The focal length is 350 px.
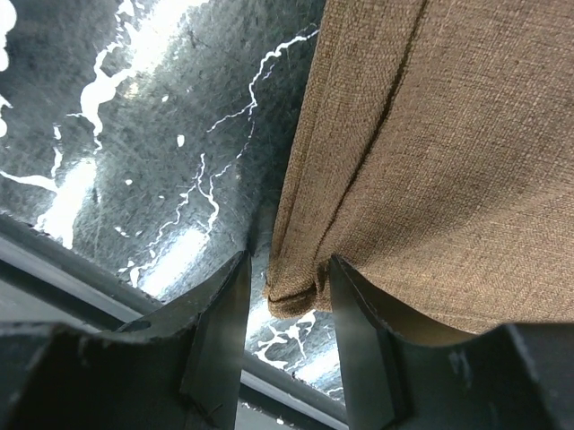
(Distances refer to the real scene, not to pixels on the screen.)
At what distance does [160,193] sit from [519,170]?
132 millimetres

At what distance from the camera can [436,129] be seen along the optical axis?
11.3cm

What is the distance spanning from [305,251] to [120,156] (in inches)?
3.15

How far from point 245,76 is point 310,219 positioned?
2.18 inches

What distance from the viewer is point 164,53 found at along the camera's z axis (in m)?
0.111

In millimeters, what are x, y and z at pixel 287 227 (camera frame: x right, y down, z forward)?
(-1, 4, 137)

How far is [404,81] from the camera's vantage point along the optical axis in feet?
0.344

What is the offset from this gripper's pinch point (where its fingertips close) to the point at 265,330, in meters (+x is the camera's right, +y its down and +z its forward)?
(-0.011, 0.038, 0.033)

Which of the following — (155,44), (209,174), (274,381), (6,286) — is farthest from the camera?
(274,381)

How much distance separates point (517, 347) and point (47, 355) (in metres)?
0.045

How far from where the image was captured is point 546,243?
0.137 meters

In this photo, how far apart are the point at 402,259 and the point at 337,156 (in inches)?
2.14

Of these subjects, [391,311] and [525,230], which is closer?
[391,311]

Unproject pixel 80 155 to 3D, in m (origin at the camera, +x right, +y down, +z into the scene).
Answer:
(-0.080, -0.024, 0.133)

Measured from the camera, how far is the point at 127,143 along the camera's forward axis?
12.9cm

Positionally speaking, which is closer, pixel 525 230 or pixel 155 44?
pixel 155 44

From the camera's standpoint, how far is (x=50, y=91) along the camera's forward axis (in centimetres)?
12.0

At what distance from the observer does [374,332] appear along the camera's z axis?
0.072 meters

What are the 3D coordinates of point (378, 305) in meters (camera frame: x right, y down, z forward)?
(0.023, 0.022, 0.090)

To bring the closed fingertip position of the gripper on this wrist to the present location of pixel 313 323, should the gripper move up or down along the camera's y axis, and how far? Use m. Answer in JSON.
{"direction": "down", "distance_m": 0.034}

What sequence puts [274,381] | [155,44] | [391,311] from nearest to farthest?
[391,311], [155,44], [274,381]

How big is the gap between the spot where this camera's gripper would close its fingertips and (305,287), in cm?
1.6

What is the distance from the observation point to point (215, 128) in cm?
12.4

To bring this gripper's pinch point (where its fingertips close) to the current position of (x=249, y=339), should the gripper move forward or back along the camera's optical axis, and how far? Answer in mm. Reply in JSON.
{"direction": "forward", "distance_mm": 38}

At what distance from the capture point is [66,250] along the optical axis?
0.161 meters

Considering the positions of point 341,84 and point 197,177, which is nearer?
point 341,84

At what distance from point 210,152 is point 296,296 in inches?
2.93
